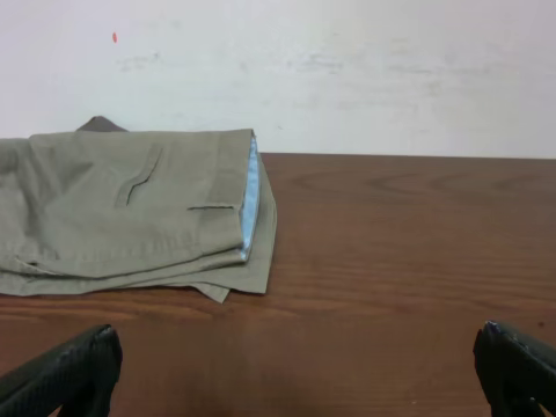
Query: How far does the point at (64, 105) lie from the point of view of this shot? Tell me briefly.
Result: Somewhere near 559 mm.
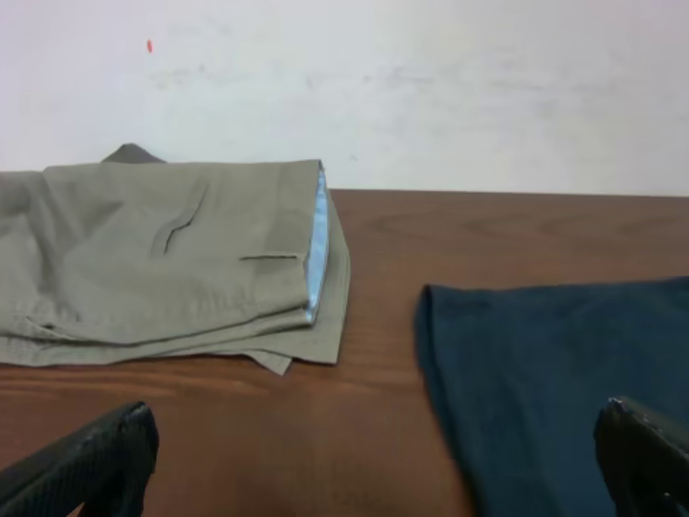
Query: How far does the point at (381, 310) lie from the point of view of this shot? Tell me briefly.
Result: Somewhere near 398 mm.
